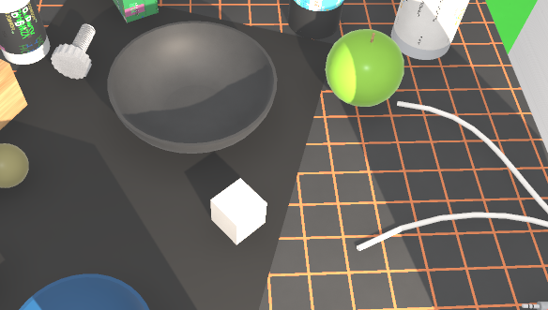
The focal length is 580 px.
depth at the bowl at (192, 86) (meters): 0.60
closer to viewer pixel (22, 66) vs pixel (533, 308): pixel (533, 308)
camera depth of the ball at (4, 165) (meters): 0.49
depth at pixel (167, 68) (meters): 0.60
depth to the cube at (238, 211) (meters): 0.48
